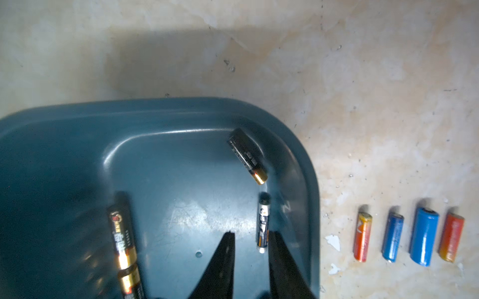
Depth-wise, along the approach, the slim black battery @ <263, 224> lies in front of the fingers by 42 mm.
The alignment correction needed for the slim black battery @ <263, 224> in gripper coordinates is 16 mm right and 35 mm down.
